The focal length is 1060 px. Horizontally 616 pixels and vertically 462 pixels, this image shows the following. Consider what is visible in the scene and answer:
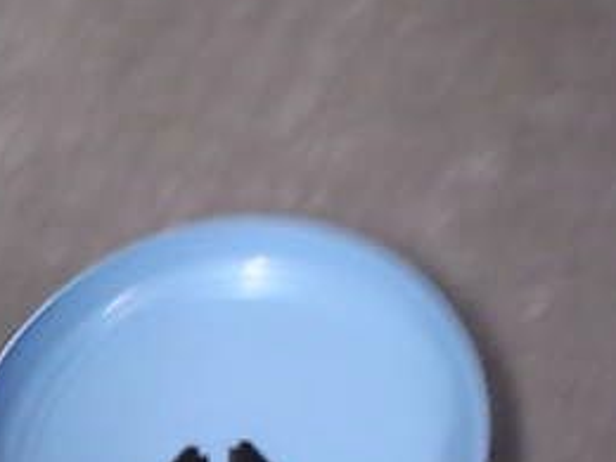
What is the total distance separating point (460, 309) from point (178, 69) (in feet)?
0.716

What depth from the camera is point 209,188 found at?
0.509 m

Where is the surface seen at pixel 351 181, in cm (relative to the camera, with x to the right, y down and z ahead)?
(2.0, -2.3, 49.6)

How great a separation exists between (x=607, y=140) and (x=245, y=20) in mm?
209

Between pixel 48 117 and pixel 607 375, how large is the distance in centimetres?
31.4

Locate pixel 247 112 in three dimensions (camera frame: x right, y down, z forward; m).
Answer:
(-0.030, -0.060, 0.538)

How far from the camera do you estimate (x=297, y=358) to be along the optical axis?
1.416 ft

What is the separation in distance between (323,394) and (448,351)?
52mm

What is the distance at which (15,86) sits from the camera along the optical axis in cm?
58.6

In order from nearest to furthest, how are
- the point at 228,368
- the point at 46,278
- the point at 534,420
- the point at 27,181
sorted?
the point at 534,420 → the point at 228,368 → the point at 46,278 → the point at 27,181

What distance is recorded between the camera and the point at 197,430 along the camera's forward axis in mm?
417

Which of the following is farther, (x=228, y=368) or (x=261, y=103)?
(x=261, y=103)

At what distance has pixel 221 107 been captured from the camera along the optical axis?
54.4cm

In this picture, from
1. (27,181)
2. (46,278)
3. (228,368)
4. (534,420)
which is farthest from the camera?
(27,181)

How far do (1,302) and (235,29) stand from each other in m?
0.201

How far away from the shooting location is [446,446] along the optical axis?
0.390 metres

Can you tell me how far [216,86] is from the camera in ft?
1.822

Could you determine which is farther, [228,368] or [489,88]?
[489,88]

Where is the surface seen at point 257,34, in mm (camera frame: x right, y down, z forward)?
(-28, -107, 577)

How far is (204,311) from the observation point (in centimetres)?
45.2

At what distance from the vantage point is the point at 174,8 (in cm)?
60.5

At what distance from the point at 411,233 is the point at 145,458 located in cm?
15.1

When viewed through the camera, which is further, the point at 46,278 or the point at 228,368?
the point at 46,278
